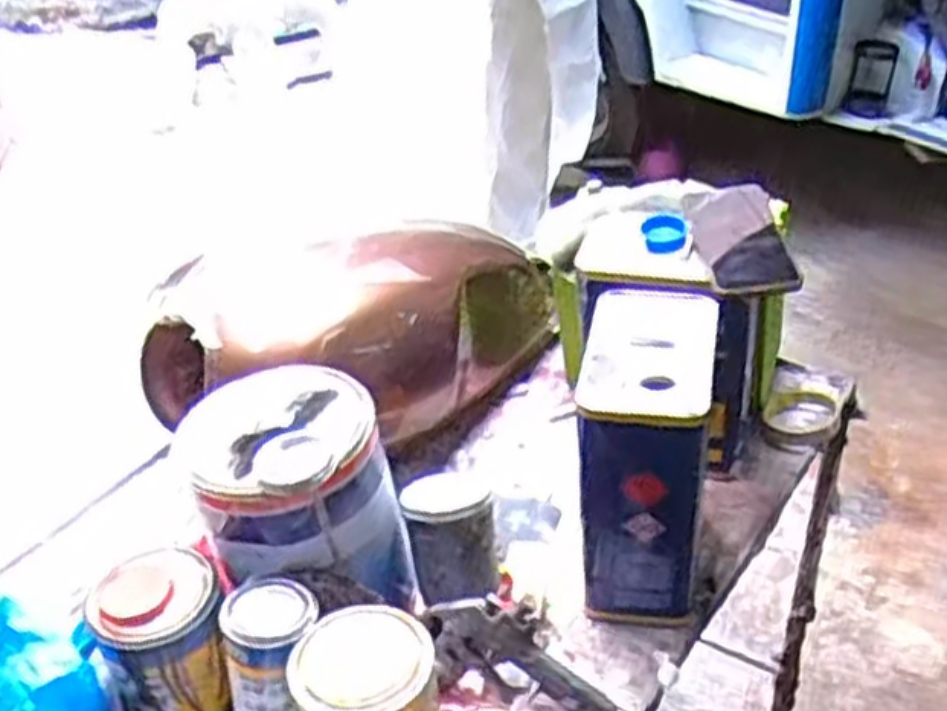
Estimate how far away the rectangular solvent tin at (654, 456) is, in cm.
94.6
